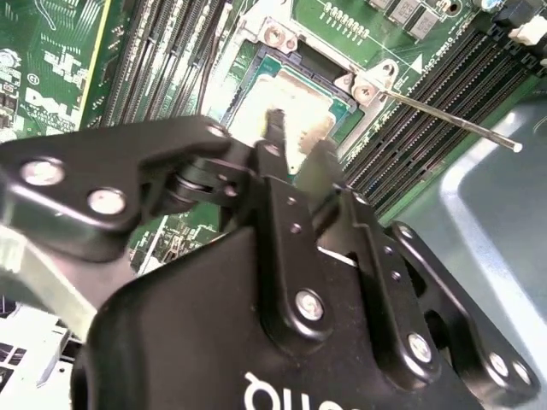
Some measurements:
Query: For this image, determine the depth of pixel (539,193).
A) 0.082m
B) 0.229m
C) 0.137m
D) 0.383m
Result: C) 0.137m
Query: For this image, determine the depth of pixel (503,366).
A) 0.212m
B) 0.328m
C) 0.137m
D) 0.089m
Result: D) 0.089m
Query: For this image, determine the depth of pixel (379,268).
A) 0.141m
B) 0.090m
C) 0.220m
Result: B) 0.090m
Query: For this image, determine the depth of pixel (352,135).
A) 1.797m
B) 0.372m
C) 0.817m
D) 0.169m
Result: D) 0.169m
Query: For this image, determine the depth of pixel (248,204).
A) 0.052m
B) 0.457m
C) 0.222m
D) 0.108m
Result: D) 0.108m
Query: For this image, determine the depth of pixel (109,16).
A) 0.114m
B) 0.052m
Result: A) 0.114m
